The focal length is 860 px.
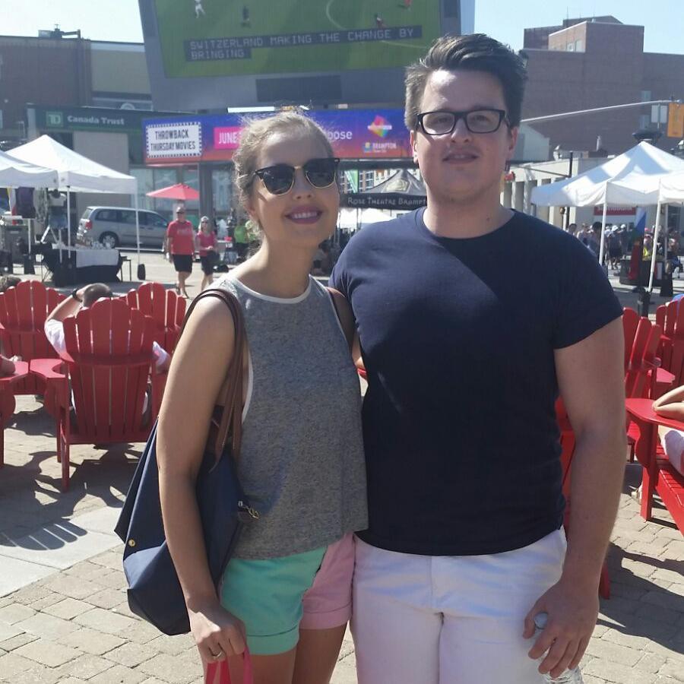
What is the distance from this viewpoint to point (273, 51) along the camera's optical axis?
1218 inches

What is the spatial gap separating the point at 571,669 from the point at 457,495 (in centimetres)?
47

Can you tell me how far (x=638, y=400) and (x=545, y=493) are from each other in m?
3.34

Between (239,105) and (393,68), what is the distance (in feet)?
21.0

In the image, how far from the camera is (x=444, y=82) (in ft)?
6.70

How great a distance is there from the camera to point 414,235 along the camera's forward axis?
82.6 inches

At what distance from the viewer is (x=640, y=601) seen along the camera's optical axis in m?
4.11

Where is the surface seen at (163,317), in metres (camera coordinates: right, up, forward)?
(-1.64, 0.23, 7.92)

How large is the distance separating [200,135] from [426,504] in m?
29.5

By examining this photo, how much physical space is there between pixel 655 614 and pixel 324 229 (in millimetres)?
2843

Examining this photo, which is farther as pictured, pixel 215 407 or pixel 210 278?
pixel 210 278

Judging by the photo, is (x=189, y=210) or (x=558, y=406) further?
(x=189, y=210)

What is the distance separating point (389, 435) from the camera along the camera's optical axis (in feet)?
6.63

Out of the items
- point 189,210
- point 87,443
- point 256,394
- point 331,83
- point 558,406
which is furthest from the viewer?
point 189,210

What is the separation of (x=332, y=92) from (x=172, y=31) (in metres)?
6.72

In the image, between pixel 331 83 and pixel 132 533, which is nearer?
pixel 132 533

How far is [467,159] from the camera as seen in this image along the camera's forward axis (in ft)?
6.58

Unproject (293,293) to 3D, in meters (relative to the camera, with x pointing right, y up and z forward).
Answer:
(-0.11, 0.11, 2.04)

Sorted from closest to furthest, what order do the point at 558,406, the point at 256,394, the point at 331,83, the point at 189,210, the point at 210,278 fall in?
the point at 256,394
the point at 558,406
the point at 210,278
the point at 331,83
the point at 189,210

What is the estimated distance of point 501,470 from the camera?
1.96 metres

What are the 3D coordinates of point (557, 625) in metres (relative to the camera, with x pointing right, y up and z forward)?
(0.46, -0.61, 1.86)

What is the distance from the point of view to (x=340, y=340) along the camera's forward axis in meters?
2.08

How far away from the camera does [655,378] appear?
6.07 metres
